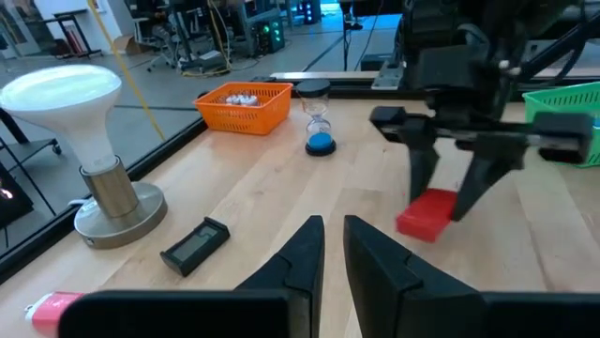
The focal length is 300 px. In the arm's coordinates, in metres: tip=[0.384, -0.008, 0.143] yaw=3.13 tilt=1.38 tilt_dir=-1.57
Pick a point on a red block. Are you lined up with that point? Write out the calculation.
Red block: pixel (424, 220)
Spot straight below the gripper: below the picture
Error right in the picture ≈ 0.080 m
Error up in the picture ≈ 0.108 m
Picture right, in the arm's axes = (cos(yaw), sin(yaw)) = (cos(3.13), sin(3.13)) = (-1.000, 0.012)
Picture up, in the arm's axes = (-sin(yaw), cos(yaw)) = (-0.012, -1.000)
Move = error right × picture right + error up × picture up = 0.080 × (-1.000, 0.012) + 0.108 × (-0.012, -1.000) = (-0.081, -0.107) m
Goal = tip + move = (0.384, -0.008) + (-0.081, -0.107) = (0.303, -0.115) m
Distance to move = √((-0.081)² + (-0.107)²) = 0.134 m
Lined up (within 0.02 m)? 0.134 ≥ 0.02, so no
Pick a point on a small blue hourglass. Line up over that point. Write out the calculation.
Small blue hourglass: pixel (313, 88)
Spot straight below the gripper: below the picture
Error right in the picture ≈ 0.000 m
Error up in the picture ≈ 0.313 m
Picture right, in the arm's axes = (cos(yaw), sin(yaw)) = (cos(3.13), sin(3.13)) = (-1.000, 0.012)
Picture up, in the arm's axes = (-sin(yaw), cos(yaw)) = (-0.012, -1.000)
Move = error right × picture right + error up × picture up = 0.000 × (-1.000, 0.012) + 0.313 × (-0.012, -1.000) = (-0.004, -0.313) m
Goal = tip + move = (0.384, -0.008) + (-0.004, -0.313) = (0.380, -0.321) m
Distance to move = √((-0.004)² + (-0.313)²) = 0.313 m
Lined up already (within 0.02 m)? 0.313 ≥ 0.02, so no
